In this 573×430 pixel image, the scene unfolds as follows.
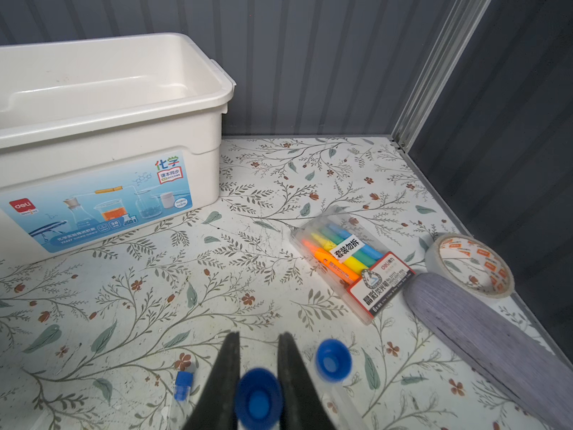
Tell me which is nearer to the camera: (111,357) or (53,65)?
(111,357)

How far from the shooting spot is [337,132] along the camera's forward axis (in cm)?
59.1

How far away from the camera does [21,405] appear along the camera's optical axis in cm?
19.6

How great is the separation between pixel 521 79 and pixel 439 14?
0.182m

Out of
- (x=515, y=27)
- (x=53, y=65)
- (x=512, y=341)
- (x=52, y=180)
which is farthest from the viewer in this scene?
(x=515, y=27)

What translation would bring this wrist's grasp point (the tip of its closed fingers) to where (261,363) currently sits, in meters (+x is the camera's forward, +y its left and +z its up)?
(0.157, 0.015, -0.095)

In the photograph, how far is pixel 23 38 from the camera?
0.345m

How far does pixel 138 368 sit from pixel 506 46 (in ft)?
2.114

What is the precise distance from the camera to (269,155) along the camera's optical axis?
47.9 cm

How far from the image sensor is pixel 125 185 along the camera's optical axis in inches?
10.26

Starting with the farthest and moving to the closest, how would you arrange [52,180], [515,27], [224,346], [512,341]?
1. [515,27]
2. [512,341]
3. [52,180]
4. [224,346]

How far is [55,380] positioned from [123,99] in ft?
1.196

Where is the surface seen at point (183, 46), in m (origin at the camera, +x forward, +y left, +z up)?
(0.350, 0.160, 0.244)

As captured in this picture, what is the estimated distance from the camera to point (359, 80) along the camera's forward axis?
0.514 meters

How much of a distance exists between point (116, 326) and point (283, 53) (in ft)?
1.571

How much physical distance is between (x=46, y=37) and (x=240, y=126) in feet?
1.170

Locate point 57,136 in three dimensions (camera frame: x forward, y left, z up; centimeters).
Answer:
(18.3, 19.6, 6.3)

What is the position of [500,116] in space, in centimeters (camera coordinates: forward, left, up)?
(41.8, -33.3, 14.5)

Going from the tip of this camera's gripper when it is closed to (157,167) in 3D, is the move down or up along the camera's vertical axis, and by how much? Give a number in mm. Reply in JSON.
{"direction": "up", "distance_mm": 101}

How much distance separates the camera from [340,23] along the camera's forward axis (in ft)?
1.422

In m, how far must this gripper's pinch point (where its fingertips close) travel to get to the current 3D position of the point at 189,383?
0.181

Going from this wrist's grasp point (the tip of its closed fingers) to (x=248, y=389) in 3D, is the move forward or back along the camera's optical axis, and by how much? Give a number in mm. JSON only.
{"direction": "back", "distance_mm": 25}

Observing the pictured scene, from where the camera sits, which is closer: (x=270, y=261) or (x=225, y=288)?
(x=225, y=288)

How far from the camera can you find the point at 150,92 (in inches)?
15.04

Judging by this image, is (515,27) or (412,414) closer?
(412,414)

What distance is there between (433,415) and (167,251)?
334 mm

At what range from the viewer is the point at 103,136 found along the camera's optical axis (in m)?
0.210
